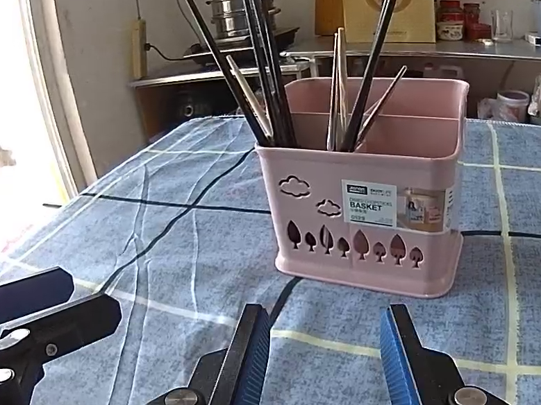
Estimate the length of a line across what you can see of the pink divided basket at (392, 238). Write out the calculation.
Real size: about 14.0 cm
Edges: (264, 181), (456, 189)
Size in the image = sqrt((456 - 264)^2 + (189 - 181)^2) = 192 px
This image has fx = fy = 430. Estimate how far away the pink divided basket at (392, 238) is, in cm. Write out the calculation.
Distance = focal length * real size / size in the image = 430 * 14.0 / 192 = 31.4 cm
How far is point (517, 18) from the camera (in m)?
1.402
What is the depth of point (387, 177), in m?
0.278
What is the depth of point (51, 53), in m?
1.208
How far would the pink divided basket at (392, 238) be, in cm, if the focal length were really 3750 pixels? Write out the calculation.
Distance = focal length * real size / size in the image = 3750 * 14.0 / 192 = 273.4 cm
